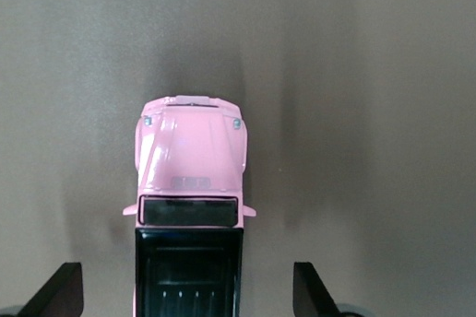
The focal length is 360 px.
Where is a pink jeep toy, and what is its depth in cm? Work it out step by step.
Pixel: (189, 214)
Edges: (136, 223), (243, 223)
Size in the image = 243 - 136 = 107 px
True size ≈ 4.4 cm
Depth = focal length · true size / size in the image = 360 · 4.4 / 107 = 14.8 cm
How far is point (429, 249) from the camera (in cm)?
20.3
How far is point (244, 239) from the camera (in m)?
0.20
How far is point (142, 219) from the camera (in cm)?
14.6
